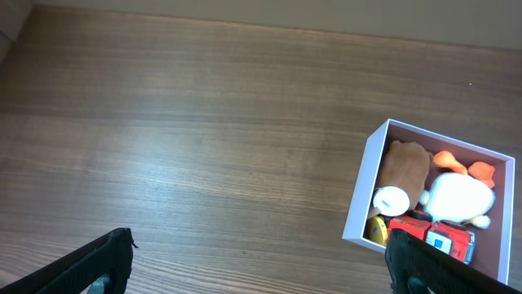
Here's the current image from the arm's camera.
Query: how much to nudge the hand left or right for the white duck plush at (457, 201)
Result: Right 0.300 m
Query: Is the brown plush at (404, 168) less than 0.82 m from where the fingers end?
Result: Yes
Query: how far is the white duck plush at (457, 201) in front of gripper along the direction its pointing
Result: About 0.253 m
